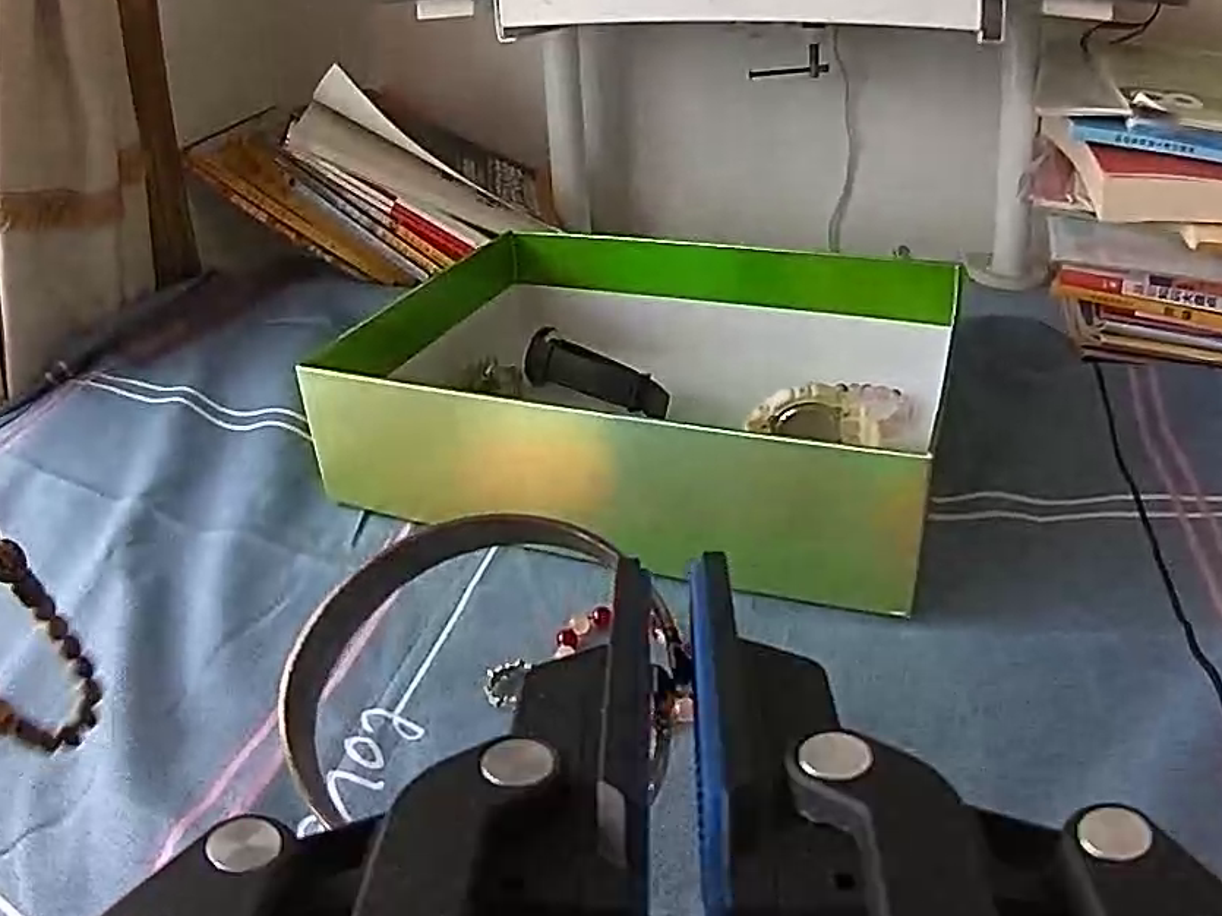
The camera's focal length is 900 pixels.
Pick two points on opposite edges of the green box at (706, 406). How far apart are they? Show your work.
Real size ≈ 29.6 cm
Edge pixels: (324, 349), (933, 441)
Apparent size = √((933 - 324)² + (441 - 349)²) = 616 px
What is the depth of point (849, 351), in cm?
48.9
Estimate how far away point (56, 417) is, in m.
0.492
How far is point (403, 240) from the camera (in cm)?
65.6
